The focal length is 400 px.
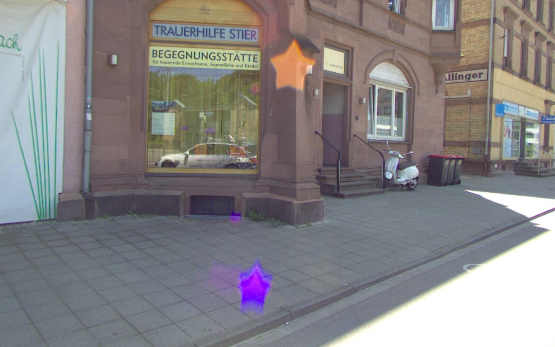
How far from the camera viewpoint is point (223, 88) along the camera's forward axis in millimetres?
7720

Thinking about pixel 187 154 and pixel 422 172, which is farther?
pixel 422 172

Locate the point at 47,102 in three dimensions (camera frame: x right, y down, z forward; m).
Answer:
(-3.52, -1.05, 5.78)

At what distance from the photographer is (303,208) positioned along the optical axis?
22.5ft

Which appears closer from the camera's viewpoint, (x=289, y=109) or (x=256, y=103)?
(x=289, y=109)

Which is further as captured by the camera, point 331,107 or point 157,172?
point 331,107

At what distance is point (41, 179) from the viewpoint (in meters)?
5.79

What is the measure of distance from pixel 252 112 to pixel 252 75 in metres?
0.75

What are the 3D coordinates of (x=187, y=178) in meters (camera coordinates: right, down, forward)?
(-1.64, 0.10, 7.16)

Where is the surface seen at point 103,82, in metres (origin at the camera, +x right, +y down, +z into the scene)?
(-2.91, -1.46, 6.37)

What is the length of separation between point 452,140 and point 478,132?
50.3 inches

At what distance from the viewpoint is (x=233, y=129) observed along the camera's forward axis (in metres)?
7.64

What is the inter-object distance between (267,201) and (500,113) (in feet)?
58.3

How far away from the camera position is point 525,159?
23.6 metres

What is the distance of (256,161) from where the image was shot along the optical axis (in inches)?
302

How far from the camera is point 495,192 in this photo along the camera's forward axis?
13083mm

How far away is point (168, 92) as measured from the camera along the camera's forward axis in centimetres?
749

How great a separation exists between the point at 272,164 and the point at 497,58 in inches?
694

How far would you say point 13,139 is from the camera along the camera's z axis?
5.47m

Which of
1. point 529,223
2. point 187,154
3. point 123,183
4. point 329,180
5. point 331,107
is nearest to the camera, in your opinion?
point 123,183

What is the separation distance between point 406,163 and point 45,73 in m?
9.87

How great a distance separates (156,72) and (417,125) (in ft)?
32.9

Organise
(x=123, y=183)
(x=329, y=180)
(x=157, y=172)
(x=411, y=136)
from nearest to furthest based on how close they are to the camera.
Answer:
1. (x=123, y=183)
2. (x=157, y=172)
3. (x=329, y=180)
4. (x=411, y=136)
